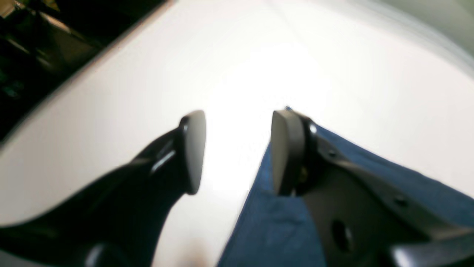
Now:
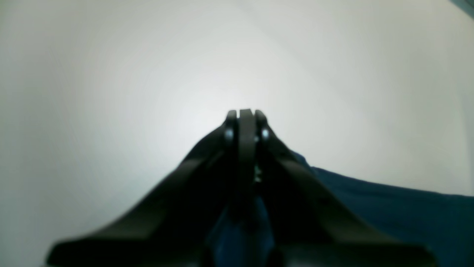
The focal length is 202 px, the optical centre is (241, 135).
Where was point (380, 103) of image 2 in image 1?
[387, 113]
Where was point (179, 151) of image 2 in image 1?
[271, 111]
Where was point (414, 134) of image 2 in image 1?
[408, 134]
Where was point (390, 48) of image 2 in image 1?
[399, 84]
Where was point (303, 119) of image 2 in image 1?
[339, 111]
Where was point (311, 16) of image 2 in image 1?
[350, 58]
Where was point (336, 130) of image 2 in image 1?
[357, 120]
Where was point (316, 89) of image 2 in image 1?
[348, 97]
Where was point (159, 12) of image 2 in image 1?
[264, 44]
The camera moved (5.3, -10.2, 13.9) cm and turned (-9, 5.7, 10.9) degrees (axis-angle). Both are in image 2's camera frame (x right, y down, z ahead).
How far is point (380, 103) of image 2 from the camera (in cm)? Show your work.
Match in image 1: (387, 113)
Lens distortion: small
Without the rotation = (387, 113) rotated by (9, -5.7, -10.9) degrees = (354, 58)
Shift in y = 58 − 103 = -45 px
Pixels from centre = 58 − 135 = -77 px
Depth = (focal length × move down − pixels from centre × move ahead) ÷ shift = (202 × (-10.2) − (-77) × 13.9) ÷ (-45) = (-2060.4 − (-1070.3)) ÷ (-45) = -990.1 ÷ (-45) = 22.0 cm
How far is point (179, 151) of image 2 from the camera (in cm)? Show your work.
Match in image 1: (271, 111)
Lens distortion: small
Without the rotation = (271, 111) rotated by (9, -5.7, -10.9) degrees = (243, 75)
Shift in y = 75 − 151 = -76 px
Pixels from centre = 75 − 135 = -60 px
Depth = (focal length × move down − pixels from centre × move ahead) ÷ shift = (202 × (-10.2) − (-60) × 13.9) ÷ (-76) = (-2060.4 − (-834)) ÷ (-76) = -1226.4 ÷ (-76) = 16.1 cm
